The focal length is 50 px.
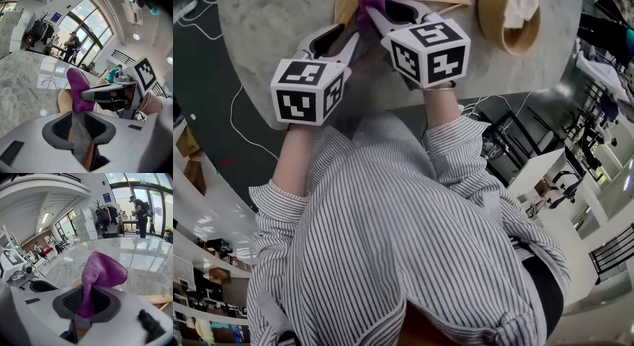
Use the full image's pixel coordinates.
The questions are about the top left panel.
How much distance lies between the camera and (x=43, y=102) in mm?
90

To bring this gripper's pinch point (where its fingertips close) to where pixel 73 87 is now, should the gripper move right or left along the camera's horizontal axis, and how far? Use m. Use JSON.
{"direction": "left", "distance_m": 0.029}

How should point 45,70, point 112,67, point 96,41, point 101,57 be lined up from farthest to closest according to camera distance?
1. point 112,67
2. point 101,57
3. point 96,41
4. point 45,70

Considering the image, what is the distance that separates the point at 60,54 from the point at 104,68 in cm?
470.9

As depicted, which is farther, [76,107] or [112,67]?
[112,67]

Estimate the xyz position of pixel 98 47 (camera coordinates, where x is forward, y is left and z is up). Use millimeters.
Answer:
(3738, -1113, 3257)

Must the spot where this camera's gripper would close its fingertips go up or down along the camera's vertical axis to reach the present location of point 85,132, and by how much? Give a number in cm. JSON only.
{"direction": "down", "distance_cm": 6.5}

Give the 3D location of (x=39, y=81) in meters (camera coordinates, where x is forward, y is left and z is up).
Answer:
(0.114, 0.141, 0.015)

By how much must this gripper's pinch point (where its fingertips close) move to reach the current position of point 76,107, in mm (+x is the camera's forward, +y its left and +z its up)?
(17, 16, -3)

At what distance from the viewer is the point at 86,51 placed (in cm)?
345.7

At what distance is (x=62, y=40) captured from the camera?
195.9 cm

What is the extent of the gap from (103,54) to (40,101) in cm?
520.8

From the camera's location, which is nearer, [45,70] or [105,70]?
[45,70]

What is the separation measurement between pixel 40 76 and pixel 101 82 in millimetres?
382

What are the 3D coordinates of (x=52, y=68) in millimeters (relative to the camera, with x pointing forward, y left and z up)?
(216, 173, 96)

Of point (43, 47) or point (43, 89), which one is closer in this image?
point (43, 89)

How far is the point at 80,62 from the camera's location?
149.51 inches

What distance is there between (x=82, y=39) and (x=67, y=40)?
1.056 metres

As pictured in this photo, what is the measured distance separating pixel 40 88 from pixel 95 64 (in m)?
4.877

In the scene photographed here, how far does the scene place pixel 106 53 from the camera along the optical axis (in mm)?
4212

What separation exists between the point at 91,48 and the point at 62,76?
4.310 m

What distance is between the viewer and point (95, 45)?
3.395 meters

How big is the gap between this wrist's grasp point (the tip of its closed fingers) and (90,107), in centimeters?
3.3

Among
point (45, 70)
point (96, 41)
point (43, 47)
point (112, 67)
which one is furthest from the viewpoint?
point (112, 67)

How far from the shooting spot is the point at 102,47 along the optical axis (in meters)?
3.843

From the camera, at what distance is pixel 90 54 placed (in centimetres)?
385.7

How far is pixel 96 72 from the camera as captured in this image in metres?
5.058
